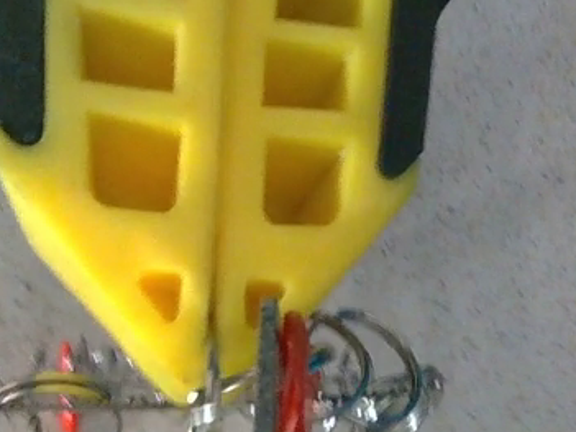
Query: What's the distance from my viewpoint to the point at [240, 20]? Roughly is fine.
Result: Roughly 3 in
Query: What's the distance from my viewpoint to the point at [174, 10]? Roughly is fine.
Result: Roughly 3 in
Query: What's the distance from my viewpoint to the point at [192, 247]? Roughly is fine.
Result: Roughly 3 in
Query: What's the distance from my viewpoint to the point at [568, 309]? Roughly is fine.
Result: Roughly 15 in
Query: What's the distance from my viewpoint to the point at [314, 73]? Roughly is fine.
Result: Roughly 3 in
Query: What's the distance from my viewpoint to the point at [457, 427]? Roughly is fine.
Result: Roughly 13 in
